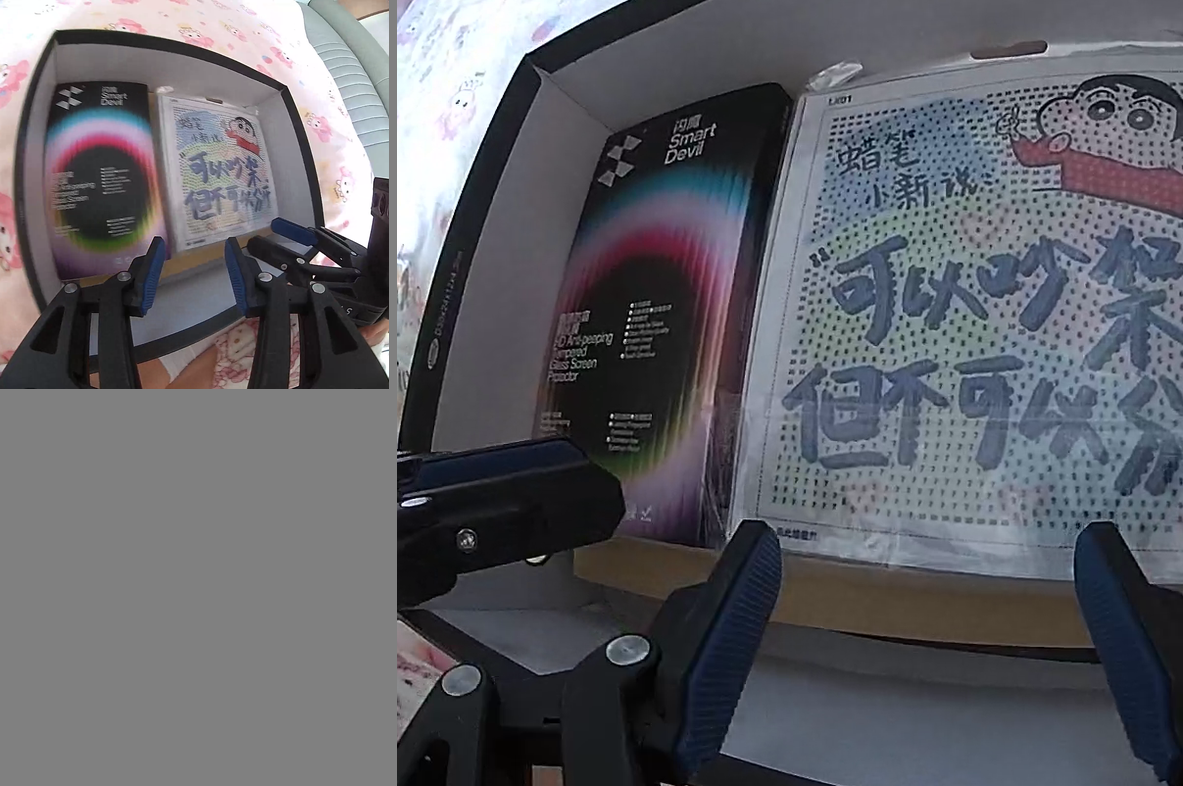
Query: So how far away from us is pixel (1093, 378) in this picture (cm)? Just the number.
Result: 14.4
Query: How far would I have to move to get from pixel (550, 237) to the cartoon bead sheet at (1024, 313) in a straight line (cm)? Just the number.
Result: 20.3
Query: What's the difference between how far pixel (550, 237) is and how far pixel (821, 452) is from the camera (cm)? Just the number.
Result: 7.2
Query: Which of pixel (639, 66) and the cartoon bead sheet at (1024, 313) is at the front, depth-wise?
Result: cartoon bead sheet at (1024, 313)
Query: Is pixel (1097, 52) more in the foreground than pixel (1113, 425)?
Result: No.
